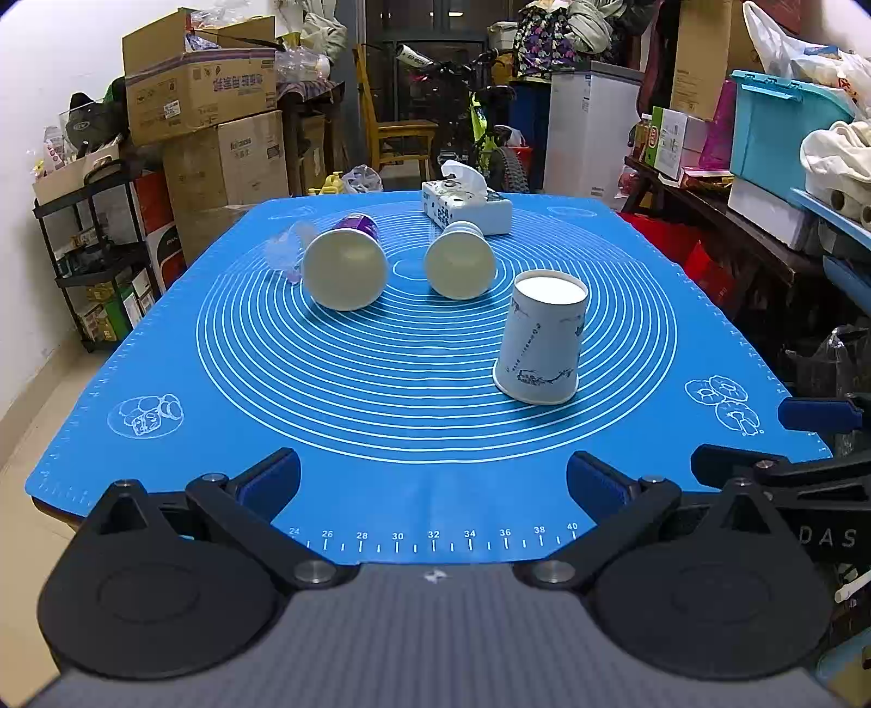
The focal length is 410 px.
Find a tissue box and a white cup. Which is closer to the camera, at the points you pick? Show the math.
Tissue box: at (446, 202), depth ≈ 50.5 cm
White cup: at (537, 365), depth ≈ 26.4 cm
Depths: 26.4 < 50.5
Closer: white cup
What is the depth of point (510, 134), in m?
2.02
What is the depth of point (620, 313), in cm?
38.2
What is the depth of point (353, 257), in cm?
34.9
